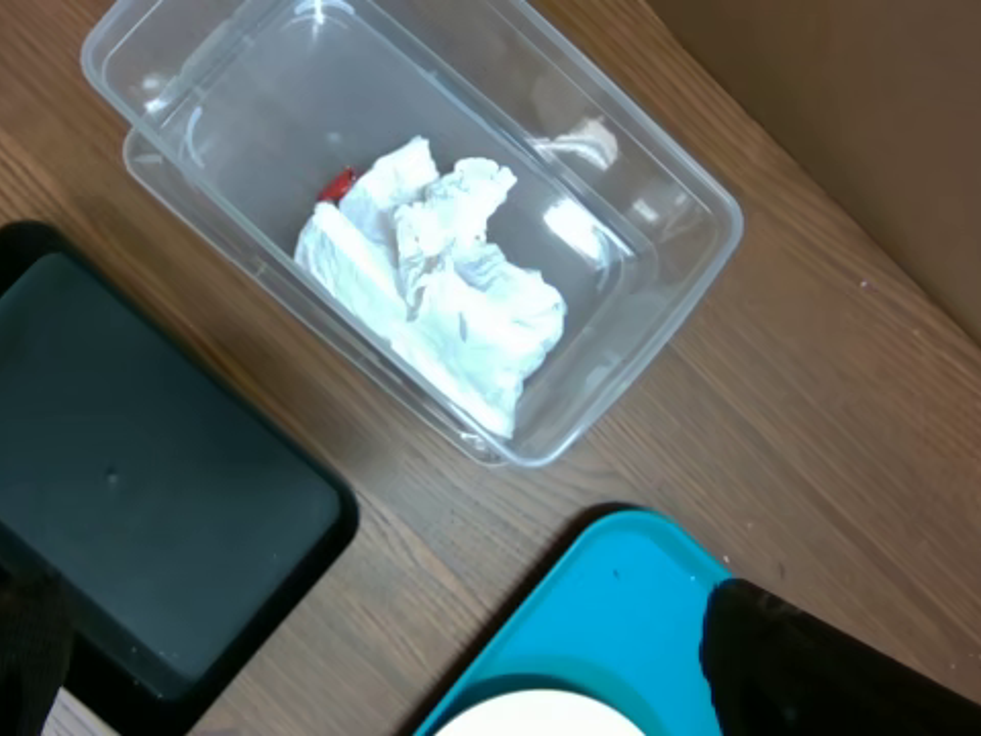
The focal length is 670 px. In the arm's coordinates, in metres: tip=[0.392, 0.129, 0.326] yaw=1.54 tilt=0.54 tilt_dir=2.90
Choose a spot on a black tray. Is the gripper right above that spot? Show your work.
Black tray: at (35, 446)
Where the gripper would land: (323, 459)
Error right in the image ≈ -0.175 m
Error up in the image ≈ 0.007 m
Image right, in the arm's axes = (cos(yaw), sin(yaw)) = (cos(1.54), sin(1.54)) = (0.031, 1.000)
Image up, in the arm's axes = (-sin(yaw), cos(yaw)) = (-1.000, 0.031)
Move = error right × image right + error up × image up = -0.175 × (0.031, 1.000) + 0.007 × (-1.000, 0.031) = (-0.012, -0.175) m
Goal = tip + move = (0.392, 0.129) + (-0.012, -0.175) = (0.380, -0.046) m
Distance to move = √((-0.012)² + (-0.175)²) = 0.175 m
Lined up (within 0.02 m)? 0.175 ≥ 0.02, so no
